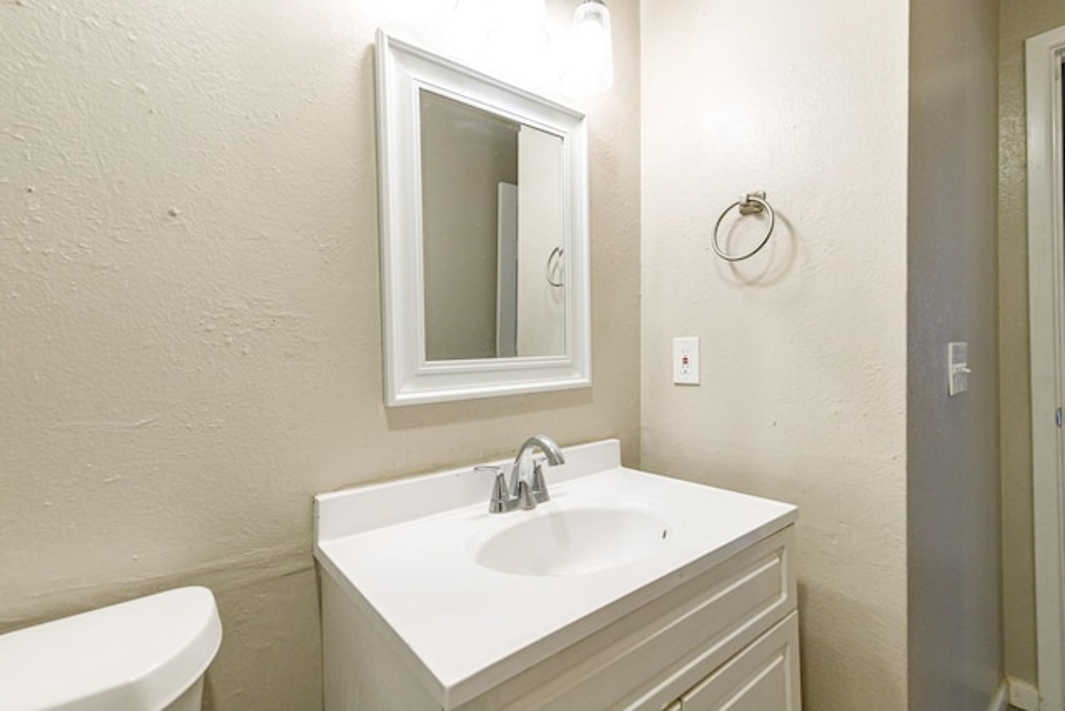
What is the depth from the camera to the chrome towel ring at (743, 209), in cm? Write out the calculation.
Opposite edges: (743, 195), (743, 261)
Actual size across the line of sight: about 14.7 cm
Size in pixels = 261 - 195 = 66 px
Focal length: about 480 px
Depth = focal length * actual size / size in pixels = 480 * 14.7 / 66 = 106.9 cm
